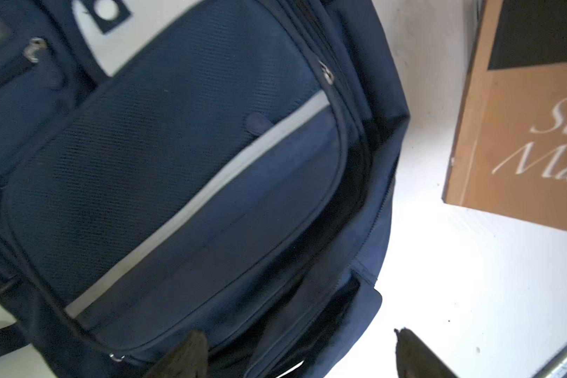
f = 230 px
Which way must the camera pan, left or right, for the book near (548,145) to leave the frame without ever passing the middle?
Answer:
left
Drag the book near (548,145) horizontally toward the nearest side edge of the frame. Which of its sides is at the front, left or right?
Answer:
right
